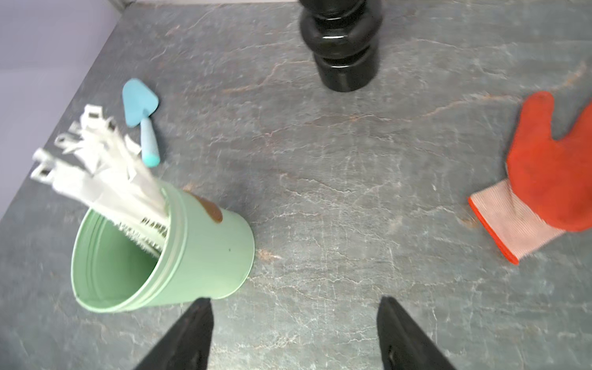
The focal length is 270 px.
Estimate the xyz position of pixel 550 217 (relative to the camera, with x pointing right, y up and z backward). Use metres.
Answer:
(0.246, -0.029, -0.263)

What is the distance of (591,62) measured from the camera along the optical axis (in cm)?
30.0

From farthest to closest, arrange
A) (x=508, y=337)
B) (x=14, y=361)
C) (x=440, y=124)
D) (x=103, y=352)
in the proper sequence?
(x=14, y=361) > (x=103, y=352) > (x=440, y=124) > (x=508, y=337)

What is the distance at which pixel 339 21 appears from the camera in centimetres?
28.0

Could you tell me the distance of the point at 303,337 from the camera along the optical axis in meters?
0.308

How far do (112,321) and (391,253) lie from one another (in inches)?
15.38

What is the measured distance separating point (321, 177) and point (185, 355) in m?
0.290

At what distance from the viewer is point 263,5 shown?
0.489 meters

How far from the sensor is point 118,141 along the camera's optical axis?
7.39 inches

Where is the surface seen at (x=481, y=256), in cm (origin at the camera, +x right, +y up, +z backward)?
(19.0, -6.8, -28.1)

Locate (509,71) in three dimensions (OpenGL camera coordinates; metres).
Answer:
(0.264, 0.132, -0.323)

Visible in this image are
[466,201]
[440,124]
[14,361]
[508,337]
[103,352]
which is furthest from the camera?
[14,361]

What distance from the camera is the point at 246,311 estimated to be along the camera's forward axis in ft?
1.098

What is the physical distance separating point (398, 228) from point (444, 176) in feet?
0.254

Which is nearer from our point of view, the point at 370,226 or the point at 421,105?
the point at 370,226

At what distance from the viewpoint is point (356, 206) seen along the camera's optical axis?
1.089 feet

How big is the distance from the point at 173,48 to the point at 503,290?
0.638 metres

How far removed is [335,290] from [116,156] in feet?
0.819

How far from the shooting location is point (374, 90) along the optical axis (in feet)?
1.210

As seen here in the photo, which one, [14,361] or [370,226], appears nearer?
[370,226]

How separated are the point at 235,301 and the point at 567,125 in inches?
16.69

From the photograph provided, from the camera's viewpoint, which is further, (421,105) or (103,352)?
(103,352)

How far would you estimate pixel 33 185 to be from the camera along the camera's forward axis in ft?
1.746
